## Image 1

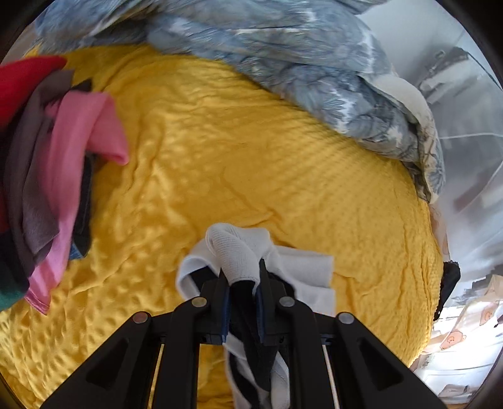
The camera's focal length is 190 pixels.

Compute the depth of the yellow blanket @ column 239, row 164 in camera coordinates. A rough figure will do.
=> 23 cm
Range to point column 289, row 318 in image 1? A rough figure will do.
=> 7 cm
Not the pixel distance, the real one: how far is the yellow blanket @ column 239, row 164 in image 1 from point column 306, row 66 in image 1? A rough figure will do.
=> 24 cm
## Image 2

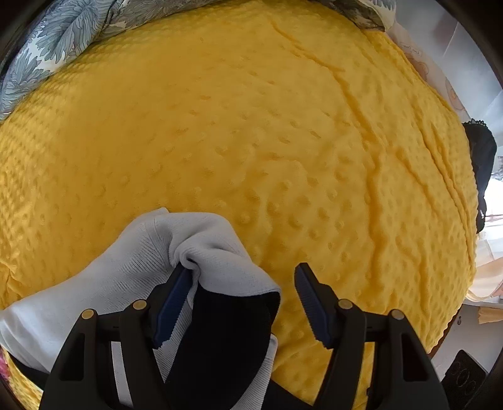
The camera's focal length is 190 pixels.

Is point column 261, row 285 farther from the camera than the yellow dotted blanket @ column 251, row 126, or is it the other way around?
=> the yellow dotted blanket @ column 251, row 126
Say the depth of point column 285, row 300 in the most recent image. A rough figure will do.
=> 12 cm
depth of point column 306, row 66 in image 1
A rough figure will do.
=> 26 cm
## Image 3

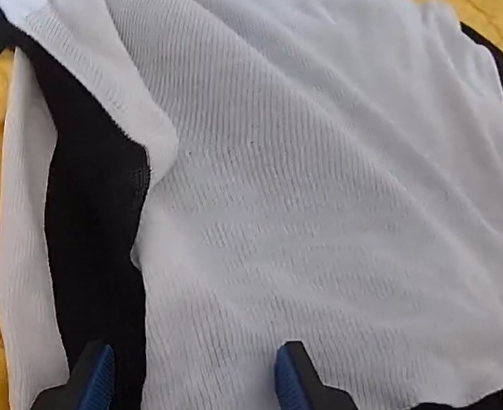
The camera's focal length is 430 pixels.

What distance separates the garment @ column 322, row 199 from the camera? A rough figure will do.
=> 16 cm
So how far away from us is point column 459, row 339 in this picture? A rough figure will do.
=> 14 cm
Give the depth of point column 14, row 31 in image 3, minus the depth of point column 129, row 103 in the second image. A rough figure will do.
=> 4 cm
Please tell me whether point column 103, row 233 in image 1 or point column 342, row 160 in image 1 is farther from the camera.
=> point column 342, row 160 in image 1
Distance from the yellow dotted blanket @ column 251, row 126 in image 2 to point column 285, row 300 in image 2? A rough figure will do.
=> 13 cm
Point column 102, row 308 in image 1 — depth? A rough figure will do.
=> 12 cm
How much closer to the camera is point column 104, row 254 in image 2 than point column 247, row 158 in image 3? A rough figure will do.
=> 7 cm
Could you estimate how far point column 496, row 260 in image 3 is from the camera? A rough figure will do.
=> 18 cm
